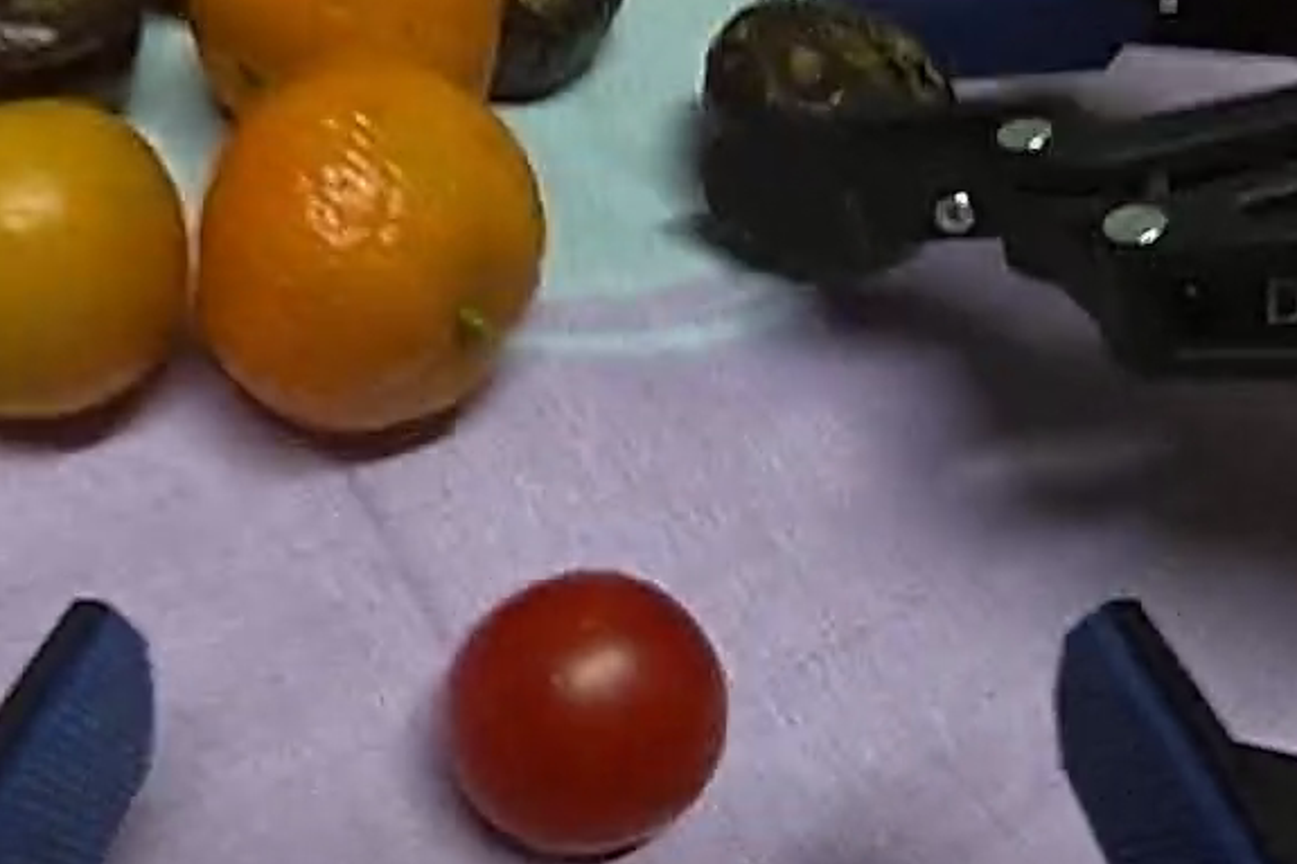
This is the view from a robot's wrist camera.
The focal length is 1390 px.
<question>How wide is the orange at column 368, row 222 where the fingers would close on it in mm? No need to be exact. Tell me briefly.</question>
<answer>I'd say 38 mm.</answer>
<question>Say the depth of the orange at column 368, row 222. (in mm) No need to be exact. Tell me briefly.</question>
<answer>The depth is 146 mm.</answer>
